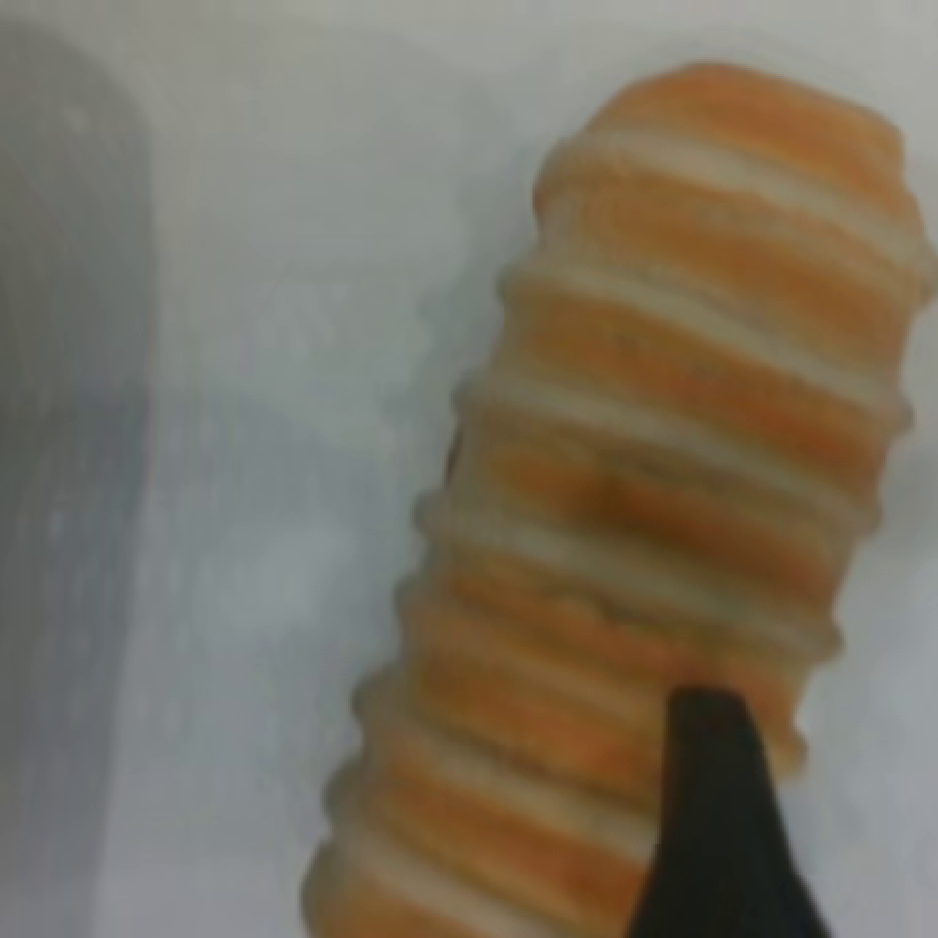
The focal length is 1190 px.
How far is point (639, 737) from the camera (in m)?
0.151
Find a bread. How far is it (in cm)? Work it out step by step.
Location: (684, 411)
Edges: (448, 475), (833, 599)
Apparent size = √((833 - 448)² + (599 - 475)²) = 404 px
Real size ≈ 5.5 cm
Depth = focal length · real size / apparent size = 1190 · 5.5 / 404 = 16.2 cm
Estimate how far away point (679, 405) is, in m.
0.156
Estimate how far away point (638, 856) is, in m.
0.148
